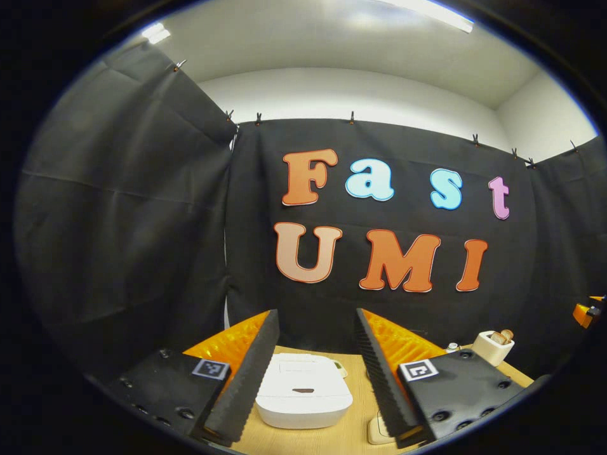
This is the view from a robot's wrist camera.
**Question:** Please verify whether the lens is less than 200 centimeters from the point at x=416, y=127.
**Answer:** yes

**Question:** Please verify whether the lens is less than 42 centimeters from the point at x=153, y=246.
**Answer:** no

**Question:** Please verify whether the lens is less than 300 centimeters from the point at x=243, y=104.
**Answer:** yes

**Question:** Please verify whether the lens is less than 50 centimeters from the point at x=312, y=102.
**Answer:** no

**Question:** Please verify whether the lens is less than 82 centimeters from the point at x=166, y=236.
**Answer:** yes

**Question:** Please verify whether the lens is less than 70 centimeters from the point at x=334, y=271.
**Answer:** no

